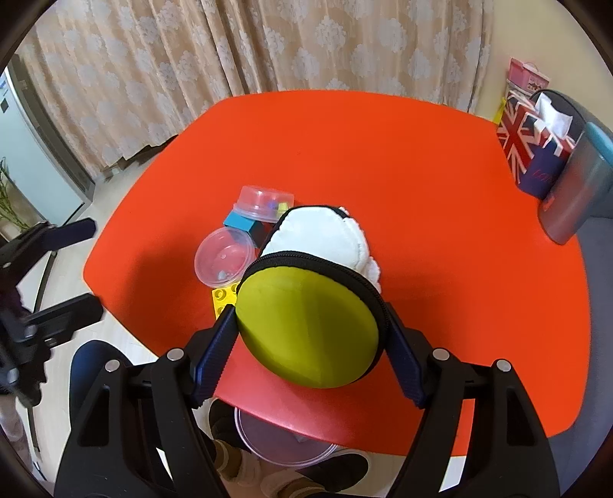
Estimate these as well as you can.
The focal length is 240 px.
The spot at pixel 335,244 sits 160 mm from the camera.
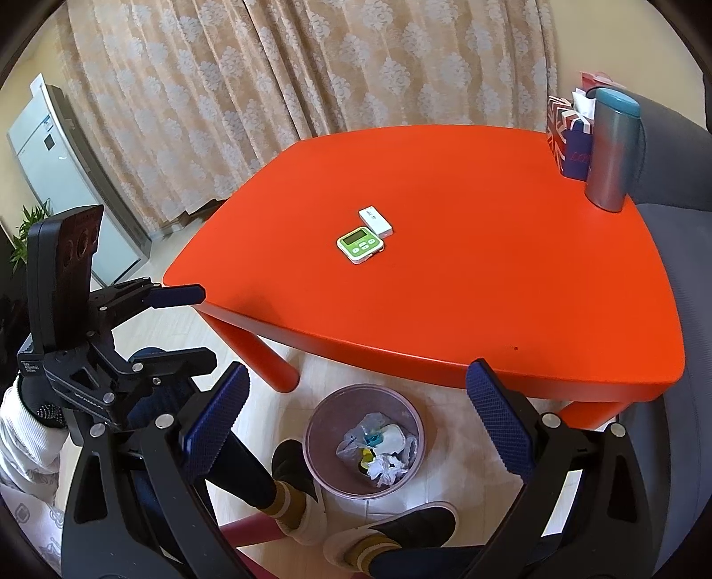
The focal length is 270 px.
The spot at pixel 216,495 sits 523 mm from the camera.
